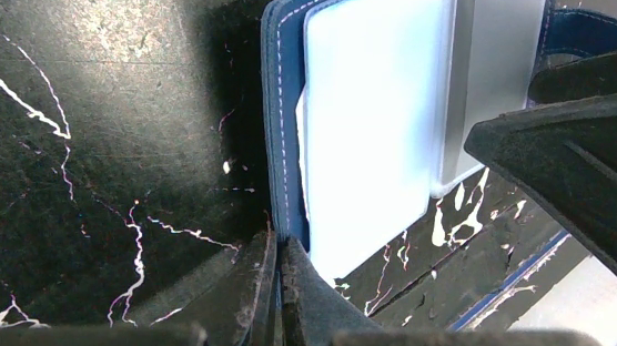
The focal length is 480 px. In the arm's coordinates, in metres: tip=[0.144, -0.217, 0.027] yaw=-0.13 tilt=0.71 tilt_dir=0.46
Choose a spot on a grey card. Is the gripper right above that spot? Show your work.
Grey card: pixel (499, 46)
Where the gripper would land: (252, 219)
Gap right in the image: about 0.103 m
Gap up in the image: about 0.047 m
Image right, in the arm's axes = (cos(yaw), sin(yaw)) = (cos(-0.13), sin(-0.13)) = (0.992, -0.130)
Image up, in the arm's axes = (-sin(yaw), cos(yaw)) = (0.130, 0.992)
Move = gap right * image right + gap up * image up = 0.103 * (0.992, -0.130) + 0.047 * (0.130, 0.992) = (0.108, 0.033) m
Goal = tip + move = (0.144, -0.217) + (0.108, 0.033) = (0.252, -0.184) m
Distance to move = sqrt(0.108^2 + 0.033^2) = 0.113 m
Lined up (within 0.02 m)? 0.113 >= 0.02, so no
